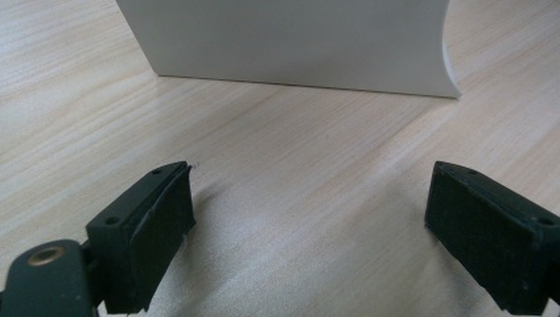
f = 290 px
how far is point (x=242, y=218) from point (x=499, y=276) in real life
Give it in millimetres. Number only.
75
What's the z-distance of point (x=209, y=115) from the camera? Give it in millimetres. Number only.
126
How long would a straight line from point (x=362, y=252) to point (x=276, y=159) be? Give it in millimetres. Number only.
47
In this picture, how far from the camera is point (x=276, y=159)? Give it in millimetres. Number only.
116
